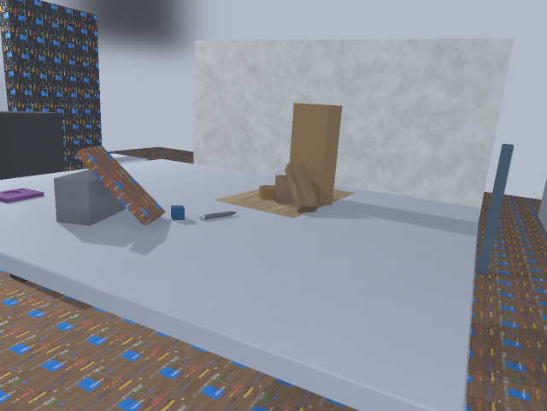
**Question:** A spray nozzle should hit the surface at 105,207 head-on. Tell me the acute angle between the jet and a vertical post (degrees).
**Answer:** around 90 degrees

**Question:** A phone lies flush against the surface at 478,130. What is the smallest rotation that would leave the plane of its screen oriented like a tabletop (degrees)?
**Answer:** around 90 degrees

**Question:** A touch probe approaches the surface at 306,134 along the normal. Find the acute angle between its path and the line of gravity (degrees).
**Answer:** around 90 degrees

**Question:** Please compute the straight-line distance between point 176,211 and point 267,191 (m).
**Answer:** around 0.285 m

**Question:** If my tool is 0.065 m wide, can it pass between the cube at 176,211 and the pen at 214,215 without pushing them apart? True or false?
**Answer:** false

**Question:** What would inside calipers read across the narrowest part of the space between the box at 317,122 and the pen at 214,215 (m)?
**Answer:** around 0.230 m

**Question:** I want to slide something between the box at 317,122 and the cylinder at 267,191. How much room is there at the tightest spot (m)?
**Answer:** around 0.055 m

